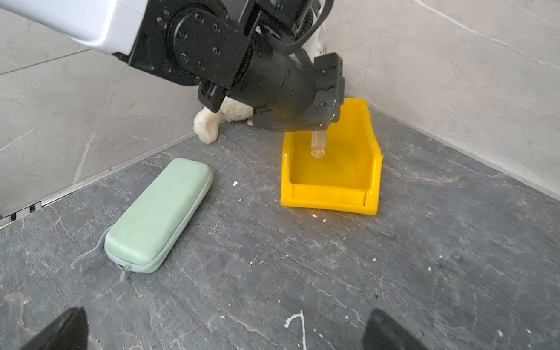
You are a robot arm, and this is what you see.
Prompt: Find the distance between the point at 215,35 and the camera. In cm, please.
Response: 17.6

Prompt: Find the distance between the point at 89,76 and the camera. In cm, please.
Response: 42.0

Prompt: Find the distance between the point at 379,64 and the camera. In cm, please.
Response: 59.1

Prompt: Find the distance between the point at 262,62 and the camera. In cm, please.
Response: 22.5

